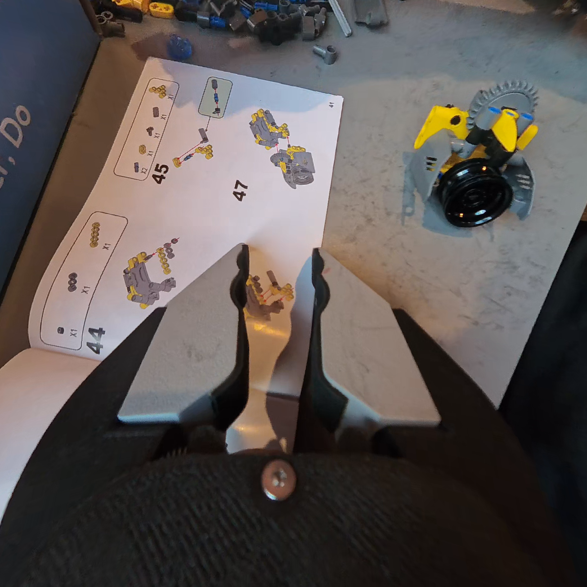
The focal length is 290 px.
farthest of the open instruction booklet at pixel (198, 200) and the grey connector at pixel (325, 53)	The grey connector.
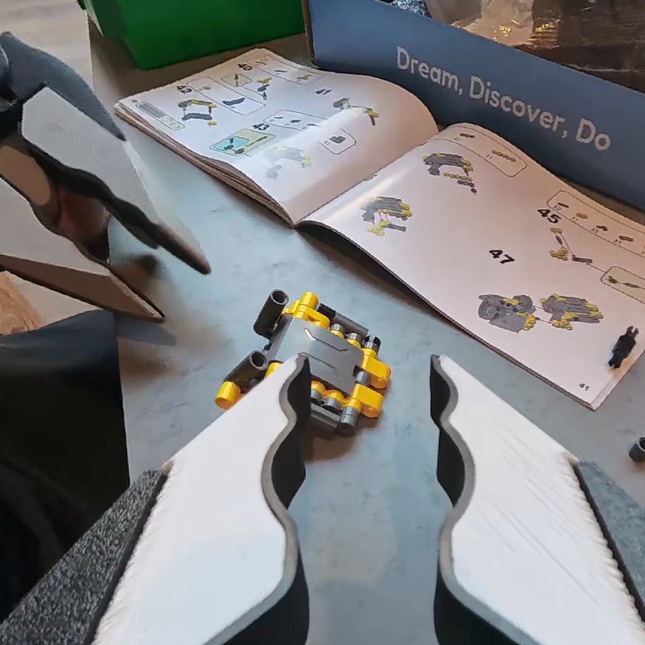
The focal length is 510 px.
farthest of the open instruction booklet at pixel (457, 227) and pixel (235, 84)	Pixel (235, 84).
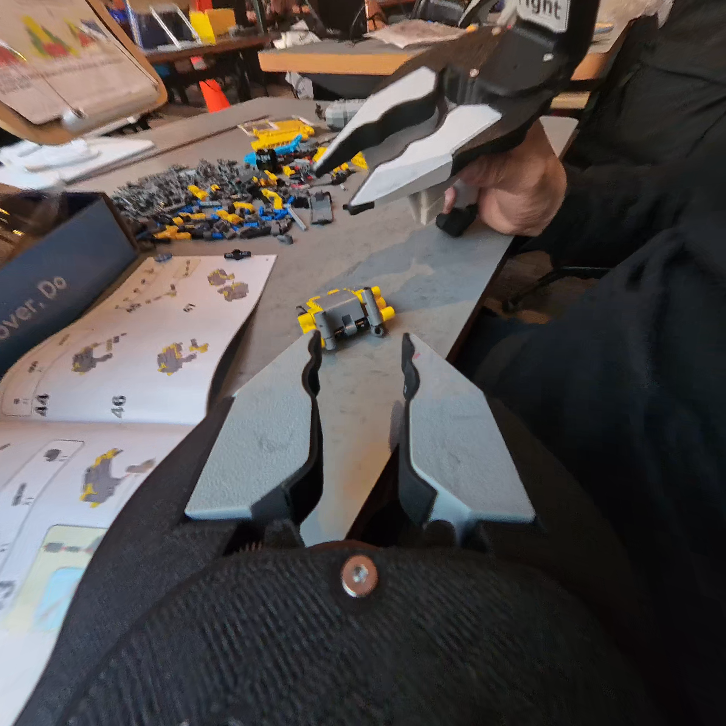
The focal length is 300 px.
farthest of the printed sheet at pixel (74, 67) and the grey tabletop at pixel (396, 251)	The printed sheet.
